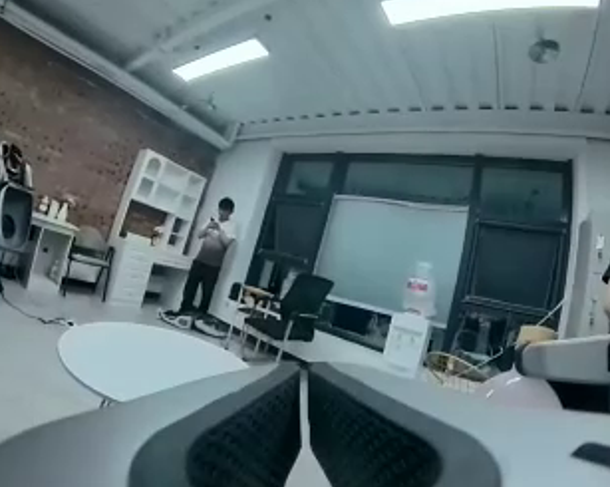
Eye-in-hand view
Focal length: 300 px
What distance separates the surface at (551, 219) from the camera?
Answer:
2.44 meters.
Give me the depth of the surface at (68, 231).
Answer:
2.61 meters.
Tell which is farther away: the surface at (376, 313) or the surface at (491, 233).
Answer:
The surface at (376, 313).
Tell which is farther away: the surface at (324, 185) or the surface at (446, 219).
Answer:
The surface at (324, 185).
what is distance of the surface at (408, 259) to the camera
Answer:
3.13 meters.
